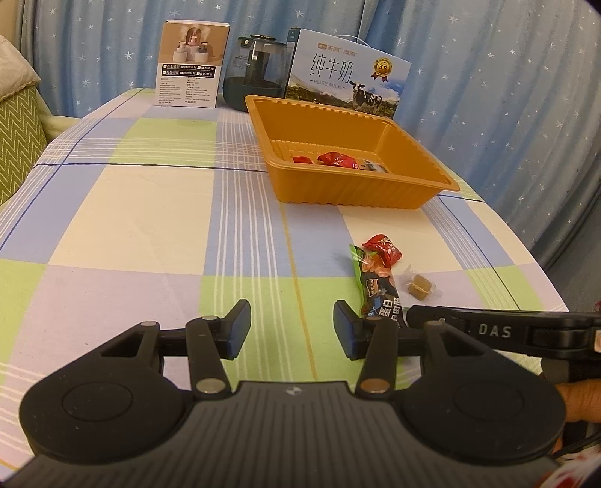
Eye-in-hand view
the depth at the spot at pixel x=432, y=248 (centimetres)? 32.0 cm
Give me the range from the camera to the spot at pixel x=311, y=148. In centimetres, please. 43.7 cm
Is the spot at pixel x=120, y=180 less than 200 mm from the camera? no
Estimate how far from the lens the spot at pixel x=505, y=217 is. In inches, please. 37.7 in
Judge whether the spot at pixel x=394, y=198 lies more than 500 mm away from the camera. no
